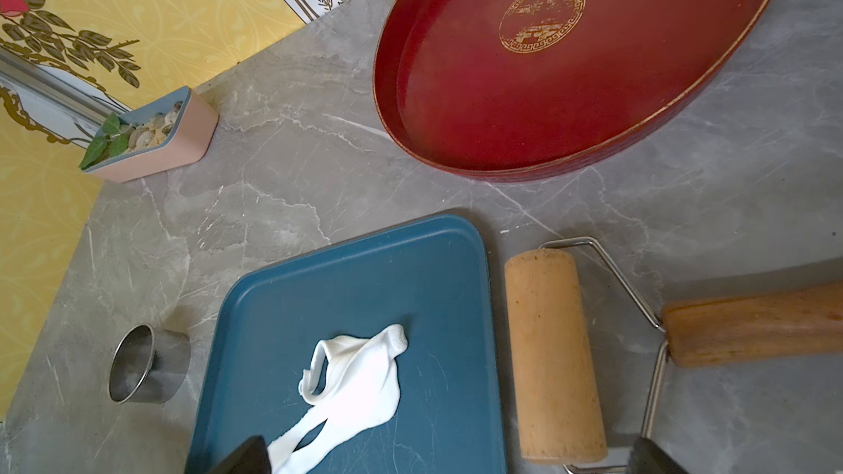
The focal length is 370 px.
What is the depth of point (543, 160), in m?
0.259
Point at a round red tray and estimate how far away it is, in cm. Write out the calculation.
Position in the image: (565, 22)
Edge pixels: (379, 45), (737, 45)
Span in the image = 737 − 379 = 358 px
Actual span ≈ 28.3 cm
Depth = focal length × actual span ÷ span in the image = 370 × 28.3 ÷ 358 = 29.2 cm
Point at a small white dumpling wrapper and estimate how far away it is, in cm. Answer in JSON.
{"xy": [358, 400], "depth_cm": 25.1}
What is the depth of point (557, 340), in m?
0.181
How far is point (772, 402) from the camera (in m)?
0.166
